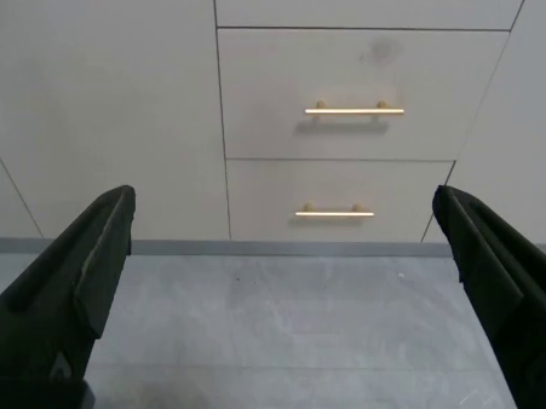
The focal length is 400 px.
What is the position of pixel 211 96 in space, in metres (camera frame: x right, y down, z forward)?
(-0.098, -0.173, 0.624)

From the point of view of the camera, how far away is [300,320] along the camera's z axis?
0.770 metres

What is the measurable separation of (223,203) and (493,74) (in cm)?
51.8

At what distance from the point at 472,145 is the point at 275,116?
1.189 ft

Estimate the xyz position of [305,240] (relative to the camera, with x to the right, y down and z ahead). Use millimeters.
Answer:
(74, 80, 897)

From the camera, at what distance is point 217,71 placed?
598mm

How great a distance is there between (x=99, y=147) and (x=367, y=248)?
60.6cm

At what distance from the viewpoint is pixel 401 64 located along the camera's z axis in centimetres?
60.8

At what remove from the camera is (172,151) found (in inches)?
27.51

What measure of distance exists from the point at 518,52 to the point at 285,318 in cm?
59.3

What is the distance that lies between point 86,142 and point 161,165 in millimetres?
134

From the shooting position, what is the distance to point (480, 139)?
28.05 inches

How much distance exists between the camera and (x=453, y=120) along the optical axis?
681 mm

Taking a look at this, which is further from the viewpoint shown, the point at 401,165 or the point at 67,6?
the point at 401,165

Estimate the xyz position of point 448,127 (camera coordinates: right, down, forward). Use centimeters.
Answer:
(30.3, -13.3, 69.1)

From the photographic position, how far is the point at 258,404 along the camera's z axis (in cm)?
65.8

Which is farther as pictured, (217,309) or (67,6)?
(217,309)

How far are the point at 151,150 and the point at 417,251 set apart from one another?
0.625m

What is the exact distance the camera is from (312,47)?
0.582m

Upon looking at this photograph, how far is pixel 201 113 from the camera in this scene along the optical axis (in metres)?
0.646

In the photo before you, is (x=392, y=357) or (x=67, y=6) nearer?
(x=67, y=6)
